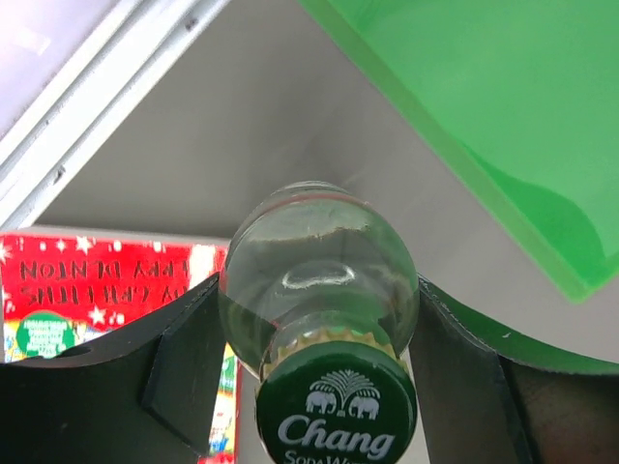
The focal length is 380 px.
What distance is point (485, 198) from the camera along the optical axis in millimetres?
223

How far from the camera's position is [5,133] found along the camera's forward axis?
23.7cm

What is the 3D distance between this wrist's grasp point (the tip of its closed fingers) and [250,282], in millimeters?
50

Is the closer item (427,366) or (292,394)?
(292,394)

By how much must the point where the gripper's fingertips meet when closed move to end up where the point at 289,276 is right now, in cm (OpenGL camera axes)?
(-0.7, 0.8, 5.0)

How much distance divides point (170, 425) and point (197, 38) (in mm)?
195

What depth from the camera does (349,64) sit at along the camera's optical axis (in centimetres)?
20.9

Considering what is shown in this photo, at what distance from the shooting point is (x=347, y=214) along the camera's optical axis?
0.11m

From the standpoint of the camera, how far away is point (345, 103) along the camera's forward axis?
0.699 feet

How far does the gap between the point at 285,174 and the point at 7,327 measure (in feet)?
0.58

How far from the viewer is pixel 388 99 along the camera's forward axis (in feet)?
0.70

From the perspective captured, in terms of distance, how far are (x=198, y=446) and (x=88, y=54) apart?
0.23 m

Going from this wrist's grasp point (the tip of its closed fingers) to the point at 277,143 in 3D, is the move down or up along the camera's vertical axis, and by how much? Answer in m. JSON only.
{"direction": "up", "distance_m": 0.070}

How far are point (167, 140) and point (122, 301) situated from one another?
0.09 meters

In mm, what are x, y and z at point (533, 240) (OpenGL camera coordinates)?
(133, -5, -228)

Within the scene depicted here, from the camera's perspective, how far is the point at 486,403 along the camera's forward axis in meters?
0.07

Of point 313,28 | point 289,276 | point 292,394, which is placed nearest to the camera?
point 292,394

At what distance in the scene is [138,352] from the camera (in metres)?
0.07

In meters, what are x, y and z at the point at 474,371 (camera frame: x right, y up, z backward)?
(0.034, -0.029, -0.079)

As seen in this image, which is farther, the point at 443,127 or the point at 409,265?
the point at 443,127

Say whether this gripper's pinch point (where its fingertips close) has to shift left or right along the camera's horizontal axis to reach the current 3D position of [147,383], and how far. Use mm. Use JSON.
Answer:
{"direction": "left", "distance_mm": 35}

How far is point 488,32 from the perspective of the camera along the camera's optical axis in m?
0.21

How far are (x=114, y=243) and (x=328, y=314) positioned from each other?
0.17m

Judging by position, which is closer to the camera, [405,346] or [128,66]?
[405,346]

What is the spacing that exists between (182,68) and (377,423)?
207 millimetres

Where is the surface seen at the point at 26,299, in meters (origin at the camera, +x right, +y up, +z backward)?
(-0.159, -0.037, -0.206)

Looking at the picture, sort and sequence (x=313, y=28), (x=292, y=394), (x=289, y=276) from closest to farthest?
(x=292, y=394)
(x=289, y=276)
(x=313, y=28)
